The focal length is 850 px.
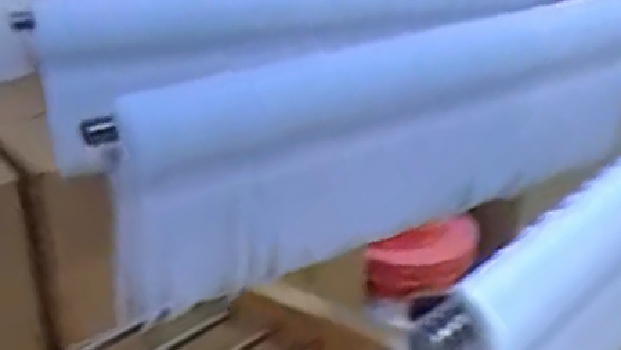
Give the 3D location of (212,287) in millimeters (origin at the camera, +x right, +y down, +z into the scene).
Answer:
(-31, 35, 267)

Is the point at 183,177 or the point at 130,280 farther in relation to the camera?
the point at 130,280

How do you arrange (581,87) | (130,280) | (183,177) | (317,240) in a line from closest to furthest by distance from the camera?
1. (183,177)
2. (130,280)
3. (317,240)
4. (581,87)

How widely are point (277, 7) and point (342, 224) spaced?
122mm

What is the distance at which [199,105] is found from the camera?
205 millimetres

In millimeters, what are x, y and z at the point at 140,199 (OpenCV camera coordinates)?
(-44, 6, 219)

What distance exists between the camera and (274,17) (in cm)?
36.0

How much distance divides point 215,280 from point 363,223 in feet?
0.170

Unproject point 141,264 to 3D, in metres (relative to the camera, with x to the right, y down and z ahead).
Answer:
(-0.048, 0.026, 0.242)

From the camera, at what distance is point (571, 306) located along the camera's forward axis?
6.39 inches

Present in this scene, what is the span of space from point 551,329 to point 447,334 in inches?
1.30

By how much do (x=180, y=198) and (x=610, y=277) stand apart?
0.366 ft

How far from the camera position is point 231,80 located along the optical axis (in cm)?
21.5

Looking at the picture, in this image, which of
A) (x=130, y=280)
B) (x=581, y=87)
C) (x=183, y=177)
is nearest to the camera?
(x=183, y=177)

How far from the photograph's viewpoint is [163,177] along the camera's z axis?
0.711 ft

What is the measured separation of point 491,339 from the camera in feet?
0.451

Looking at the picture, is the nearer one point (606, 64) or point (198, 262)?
point (198, 262)

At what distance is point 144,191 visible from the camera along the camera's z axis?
0.217 metres

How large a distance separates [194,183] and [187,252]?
0.106 feet

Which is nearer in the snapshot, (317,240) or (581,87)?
(317,240)

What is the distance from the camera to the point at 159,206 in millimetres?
226

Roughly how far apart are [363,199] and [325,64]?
5.7cm

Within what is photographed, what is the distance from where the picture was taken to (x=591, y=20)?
294 mm
